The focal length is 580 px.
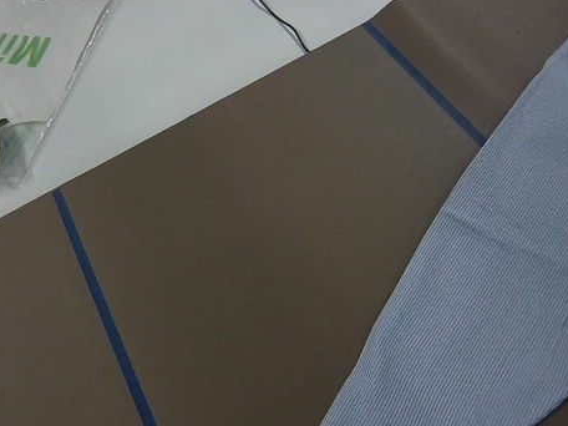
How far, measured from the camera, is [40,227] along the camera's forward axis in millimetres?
600

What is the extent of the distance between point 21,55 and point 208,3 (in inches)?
11.83

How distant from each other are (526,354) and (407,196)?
0.173m

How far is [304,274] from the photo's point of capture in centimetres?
53.8

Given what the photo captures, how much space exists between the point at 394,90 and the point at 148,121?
1.130ft

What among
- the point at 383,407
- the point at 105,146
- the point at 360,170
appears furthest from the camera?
the point at 105,146

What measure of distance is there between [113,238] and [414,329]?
0.998 feet

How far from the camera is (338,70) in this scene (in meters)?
0.647

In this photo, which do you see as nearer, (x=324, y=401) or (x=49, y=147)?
(x=324, y=401)

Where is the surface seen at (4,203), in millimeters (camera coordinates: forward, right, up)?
(747, -369, 12)

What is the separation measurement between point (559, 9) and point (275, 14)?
1.253ft

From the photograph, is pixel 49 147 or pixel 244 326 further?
pixel 49 147

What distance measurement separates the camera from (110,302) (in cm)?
55.0

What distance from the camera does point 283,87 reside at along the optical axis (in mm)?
646

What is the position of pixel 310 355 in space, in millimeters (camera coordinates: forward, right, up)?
(502, 23, -123)

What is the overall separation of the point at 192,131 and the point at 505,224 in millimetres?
332

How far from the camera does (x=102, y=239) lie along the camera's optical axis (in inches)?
22.97

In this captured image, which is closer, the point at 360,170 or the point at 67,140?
the point at 360,170

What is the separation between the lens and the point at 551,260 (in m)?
0.513

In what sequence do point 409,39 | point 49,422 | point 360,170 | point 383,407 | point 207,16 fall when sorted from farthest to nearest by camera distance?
point 207,16, point 409,39, point 360,170, point 49,422, point 383,407

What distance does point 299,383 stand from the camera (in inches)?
19.39

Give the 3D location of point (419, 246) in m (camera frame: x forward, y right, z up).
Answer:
(0.534, 0.122, -0.030)

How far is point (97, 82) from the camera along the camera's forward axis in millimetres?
834
